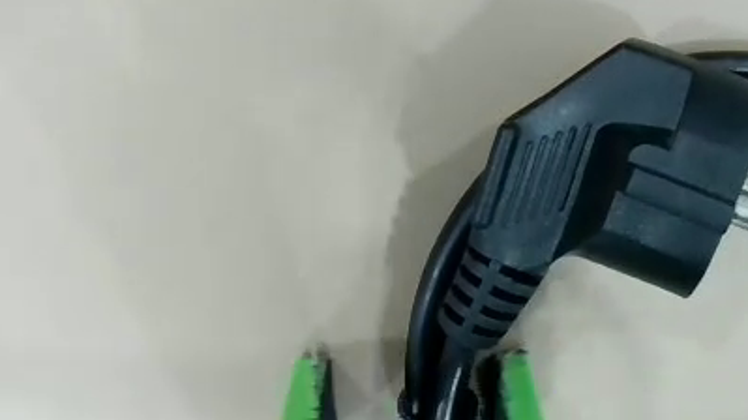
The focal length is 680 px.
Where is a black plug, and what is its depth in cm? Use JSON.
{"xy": [621, 171], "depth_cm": 9.6}
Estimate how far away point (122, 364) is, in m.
0.152
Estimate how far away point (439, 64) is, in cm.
12.6
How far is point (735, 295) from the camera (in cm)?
14.5
